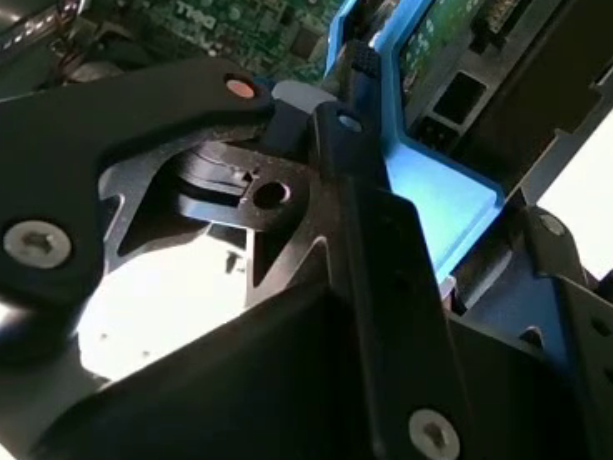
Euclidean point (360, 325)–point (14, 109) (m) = 0.05
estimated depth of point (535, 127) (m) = 0.13
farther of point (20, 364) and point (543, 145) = point (543, 145)
